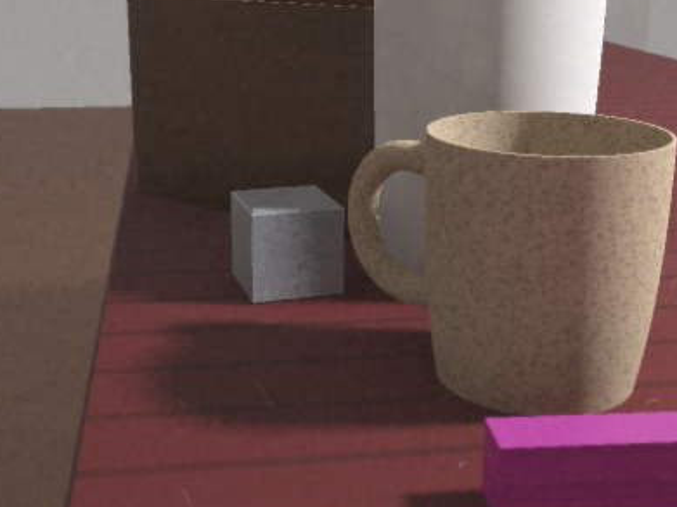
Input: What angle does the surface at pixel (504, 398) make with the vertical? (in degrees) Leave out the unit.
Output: 10
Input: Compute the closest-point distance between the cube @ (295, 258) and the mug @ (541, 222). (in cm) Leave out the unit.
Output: 2.9
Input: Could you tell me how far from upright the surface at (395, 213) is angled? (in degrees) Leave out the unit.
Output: 3
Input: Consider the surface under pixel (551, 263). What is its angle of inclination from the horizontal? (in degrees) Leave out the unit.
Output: 88
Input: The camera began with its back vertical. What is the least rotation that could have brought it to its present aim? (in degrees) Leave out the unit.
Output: 18
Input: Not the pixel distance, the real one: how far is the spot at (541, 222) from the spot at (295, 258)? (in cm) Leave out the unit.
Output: 12.6
